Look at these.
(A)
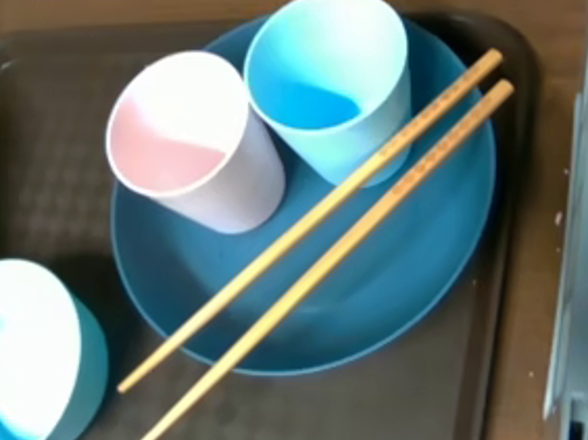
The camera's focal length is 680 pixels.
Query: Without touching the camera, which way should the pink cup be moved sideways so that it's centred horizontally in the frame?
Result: Right
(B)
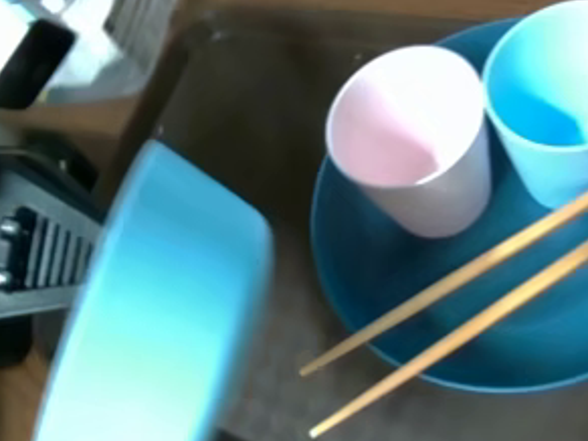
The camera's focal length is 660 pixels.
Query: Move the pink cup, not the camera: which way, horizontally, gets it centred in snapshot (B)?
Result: Left
